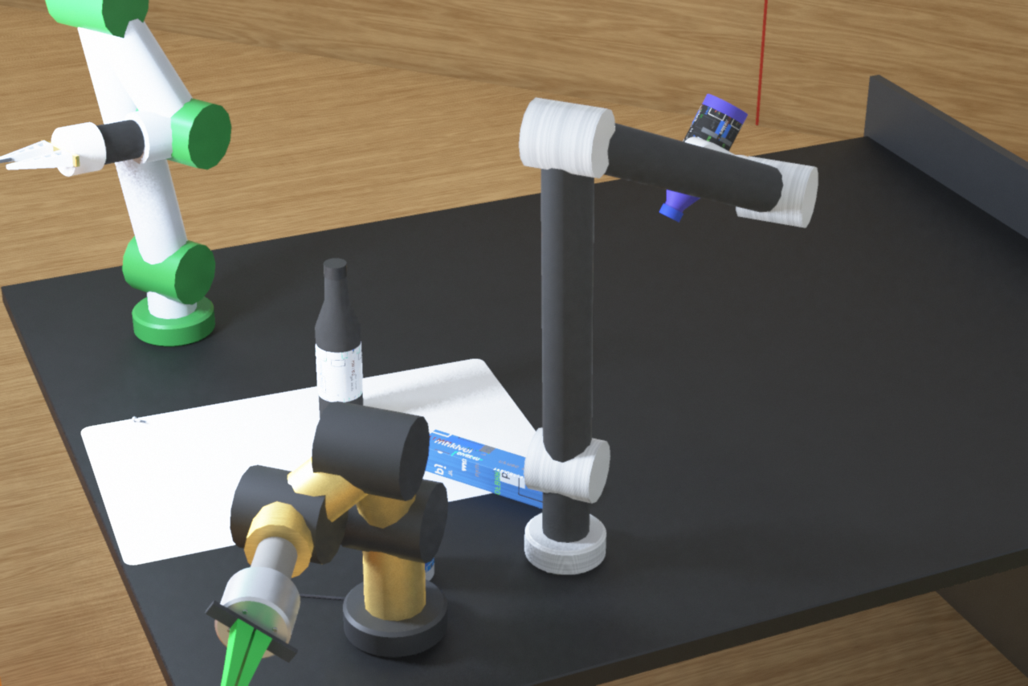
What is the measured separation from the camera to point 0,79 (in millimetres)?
5802

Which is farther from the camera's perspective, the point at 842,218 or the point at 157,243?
the point at 842,218

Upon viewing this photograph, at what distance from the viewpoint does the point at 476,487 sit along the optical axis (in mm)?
2382

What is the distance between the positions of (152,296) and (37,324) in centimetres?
19.8

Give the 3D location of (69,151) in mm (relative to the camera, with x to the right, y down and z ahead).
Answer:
(-568, -245, 2394)

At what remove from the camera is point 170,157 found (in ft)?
8.21

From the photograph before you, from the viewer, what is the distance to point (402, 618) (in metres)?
2.08

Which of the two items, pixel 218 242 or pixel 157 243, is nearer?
pixel 157 243

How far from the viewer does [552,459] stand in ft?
7.11

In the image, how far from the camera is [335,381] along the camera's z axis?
8.120ft

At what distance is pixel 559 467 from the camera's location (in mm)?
2163

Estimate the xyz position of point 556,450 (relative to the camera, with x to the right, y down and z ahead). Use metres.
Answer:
(0.049, 0.123, 2.157)

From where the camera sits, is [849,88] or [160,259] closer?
[160,259]

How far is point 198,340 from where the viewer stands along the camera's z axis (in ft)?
8.90

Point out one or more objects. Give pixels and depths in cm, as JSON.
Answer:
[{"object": "box", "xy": [480, 467], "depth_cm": 236.4}]

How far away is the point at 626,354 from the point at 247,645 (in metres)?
1.04

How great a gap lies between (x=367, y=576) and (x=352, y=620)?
5.4cm

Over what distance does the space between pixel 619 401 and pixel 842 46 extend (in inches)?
117.26
